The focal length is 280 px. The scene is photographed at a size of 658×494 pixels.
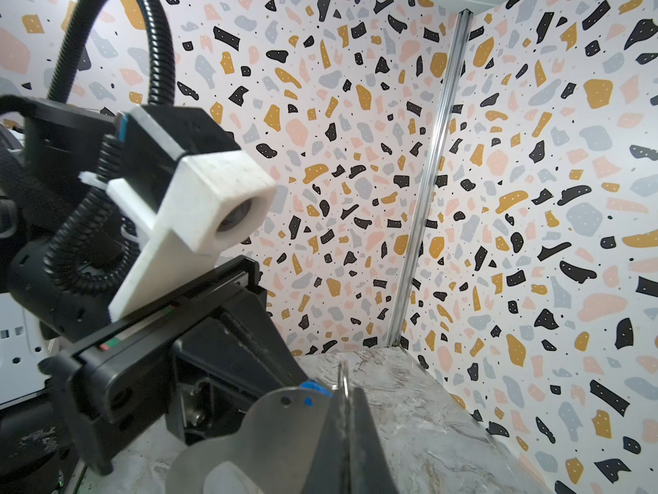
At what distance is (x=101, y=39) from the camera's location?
546 millimetres

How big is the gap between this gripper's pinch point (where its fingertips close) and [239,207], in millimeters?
77

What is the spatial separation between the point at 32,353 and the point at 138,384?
34.6cm

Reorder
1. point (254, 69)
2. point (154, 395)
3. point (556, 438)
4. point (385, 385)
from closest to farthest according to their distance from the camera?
1. point (154, 395)
2. point (556, 438)
3. point (254, 69)
4. point (385, 385)

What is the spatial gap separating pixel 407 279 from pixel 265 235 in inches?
18.54

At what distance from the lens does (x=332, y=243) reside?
801mm

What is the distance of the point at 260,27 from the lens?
63.5 centimetres

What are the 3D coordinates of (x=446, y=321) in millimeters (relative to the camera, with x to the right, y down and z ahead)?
(332, 196, 758)

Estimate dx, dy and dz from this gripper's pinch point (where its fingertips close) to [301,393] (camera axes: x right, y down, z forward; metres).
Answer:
(-0.017, 0.006, 0.019)

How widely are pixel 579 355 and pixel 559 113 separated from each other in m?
0.45

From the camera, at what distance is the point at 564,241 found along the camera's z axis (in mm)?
517

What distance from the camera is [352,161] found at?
2.534 ft

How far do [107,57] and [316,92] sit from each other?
1.369 feet

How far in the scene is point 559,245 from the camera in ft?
1.72

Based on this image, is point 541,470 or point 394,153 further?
point 394,153

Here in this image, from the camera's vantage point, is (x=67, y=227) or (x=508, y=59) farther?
(x=508, y=59)

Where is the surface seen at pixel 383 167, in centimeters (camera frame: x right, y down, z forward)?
(16.4, -22.0, 80.6)

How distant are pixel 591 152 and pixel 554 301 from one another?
275 millimetres

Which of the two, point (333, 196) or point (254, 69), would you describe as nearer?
point (254, 69)

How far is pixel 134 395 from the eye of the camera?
114 millimetres

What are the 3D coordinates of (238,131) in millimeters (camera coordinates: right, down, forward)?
(-209, -253, 662)

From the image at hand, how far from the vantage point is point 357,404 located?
8.3cm

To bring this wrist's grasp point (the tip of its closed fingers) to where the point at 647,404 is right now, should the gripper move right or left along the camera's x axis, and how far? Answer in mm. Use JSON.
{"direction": "right", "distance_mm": 490}

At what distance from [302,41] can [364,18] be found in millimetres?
184

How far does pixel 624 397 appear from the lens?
0.42m

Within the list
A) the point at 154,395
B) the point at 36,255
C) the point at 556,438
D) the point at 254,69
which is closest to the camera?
the point at 154,395

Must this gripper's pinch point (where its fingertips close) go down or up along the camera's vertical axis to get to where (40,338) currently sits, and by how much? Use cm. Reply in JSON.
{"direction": "down", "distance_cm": 4.9}
